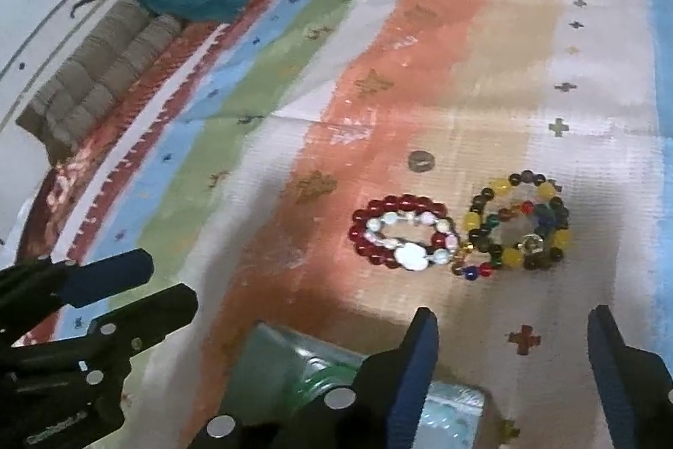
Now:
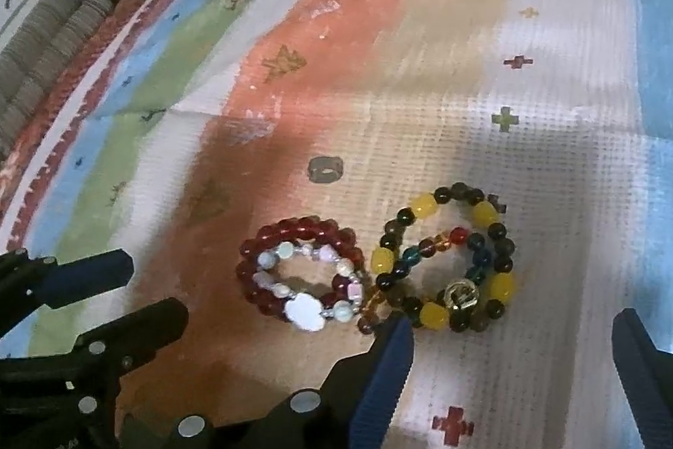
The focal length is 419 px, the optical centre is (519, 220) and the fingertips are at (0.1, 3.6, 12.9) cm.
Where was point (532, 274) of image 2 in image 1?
[581, 232]
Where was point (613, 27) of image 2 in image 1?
[637, 60]
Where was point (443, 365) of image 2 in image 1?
[517, 293]
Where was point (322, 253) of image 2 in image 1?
[424, 218]
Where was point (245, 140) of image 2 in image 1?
[346, 140]
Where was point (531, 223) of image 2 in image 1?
[579, 198]
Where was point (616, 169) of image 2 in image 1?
[640, 160]
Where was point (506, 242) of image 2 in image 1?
[563, 210]
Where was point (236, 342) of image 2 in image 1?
[346, 283]
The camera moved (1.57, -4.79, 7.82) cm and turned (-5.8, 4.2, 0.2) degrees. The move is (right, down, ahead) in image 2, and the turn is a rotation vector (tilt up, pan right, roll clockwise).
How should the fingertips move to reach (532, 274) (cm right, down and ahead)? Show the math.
Same point in image 1: (581, 232)
Lens distortion: small
With the camera's turn undone = (581, 232) rotated by (5.8, -4.2, -0.2) degrees = (550, 189)
Shift in y = 189 - 274 = -85 px
Pixels from centre = 189 - 220 = -31 px
Depth = (focal length × move down - pixels from centre × move ahead) / shift = (419 × (-4.79) - (-31) × 7.82) / (-85) = (-2007.01 - (-242.42)) / (-85) = -1764.59 / (-85) = 20.8 cm
Right of the camera = (x - centre x) × depth / focal length = (532 - 519) × 20.8 / 419 = 0.6 cm
Down from the camera = (y - centre y) × depth / focal length = (274 - 220) × 20.8 / 419 = 2.7 cm
Offset = (right, down, depth) - fingertips = (0.6, 2.7, 20.8) - (0.1, 3.6, 12.9) = (0.5, -0.9, 7.9) cm
Between the fingers? no
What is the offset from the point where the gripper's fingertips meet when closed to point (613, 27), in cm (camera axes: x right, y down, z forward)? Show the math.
Same point in image 1: (637, 60)
Lens distortion: too large to triangulate
Depth by eye ≈ 29.0 cm
Right of the camera ≈ 7.2 cm
Down from the camera ≈ -14.7 cm
Offset = (right, down, depth) - fingertips = (7.2, -14.7, 29.0) - (0.1, 3.6, 12.9) = (7.1, -18.3, 16.1) cm
Between the fingers? no
